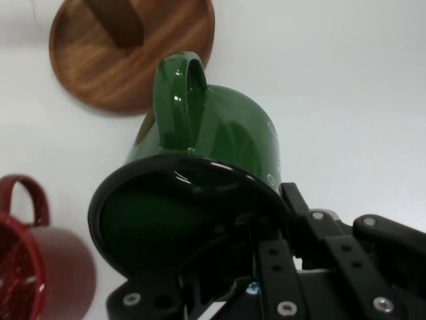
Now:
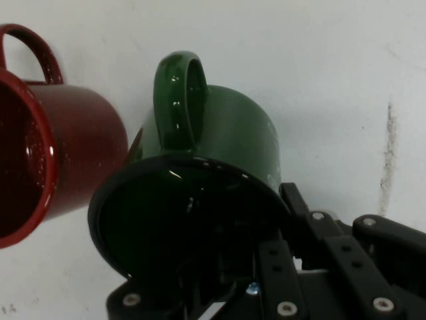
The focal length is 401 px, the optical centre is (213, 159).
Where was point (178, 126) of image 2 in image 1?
moved
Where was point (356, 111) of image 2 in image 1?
hidden
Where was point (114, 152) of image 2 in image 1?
[82, 292]
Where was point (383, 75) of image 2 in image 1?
hidden
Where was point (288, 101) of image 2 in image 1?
hidden
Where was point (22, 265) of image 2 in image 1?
out of view
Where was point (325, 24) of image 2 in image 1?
hidden
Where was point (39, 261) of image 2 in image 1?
out of view
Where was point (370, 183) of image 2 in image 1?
out of view
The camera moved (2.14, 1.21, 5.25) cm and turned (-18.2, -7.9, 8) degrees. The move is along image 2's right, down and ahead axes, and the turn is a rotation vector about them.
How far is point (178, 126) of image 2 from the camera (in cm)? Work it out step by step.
Same point in image 1: it moved, so can't triangulate
Depth ≈ 14.4 cm
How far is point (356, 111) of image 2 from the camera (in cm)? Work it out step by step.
Same point in image 1: hidden, so can't triangulate
Depth ≈ 24.3 cm
